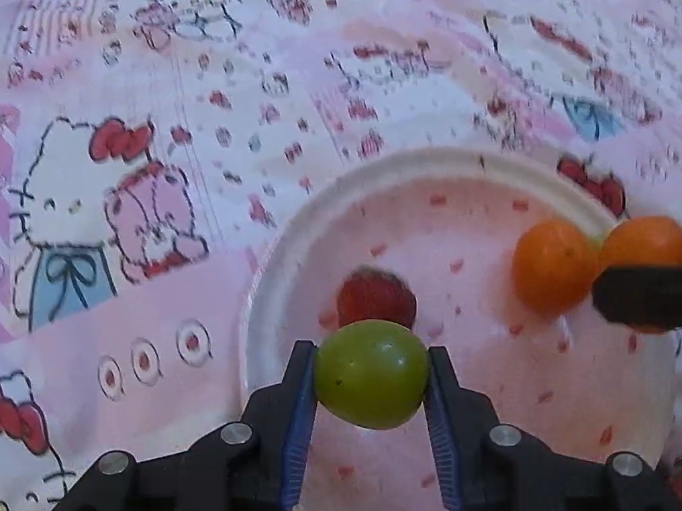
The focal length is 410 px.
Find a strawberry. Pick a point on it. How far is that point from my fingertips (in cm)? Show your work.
Where the fingertips would meet: pixel (368, 359), depth ≈ 13.1 cm
Strawberry: pixel (371, 292), depth ≈ 15.9 cm
Ahead = object depth - fingertip depth = 15.9 - 13.1 = 2.8 cm
Right of the fingertips ≈ 0.1 cm
Down from the fingertips ≈ -1.9 cm
Straight-line distance = sqrt(ahead^2 + right^2 + down^2) = sqrt(2.8^2 + 0.1^2 + (-1.9)^2) = 3.4 cm
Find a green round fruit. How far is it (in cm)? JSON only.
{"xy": [371, 371], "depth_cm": 10.1}
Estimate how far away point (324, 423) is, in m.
0.15
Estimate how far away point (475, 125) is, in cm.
22.5
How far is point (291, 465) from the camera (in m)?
0.07
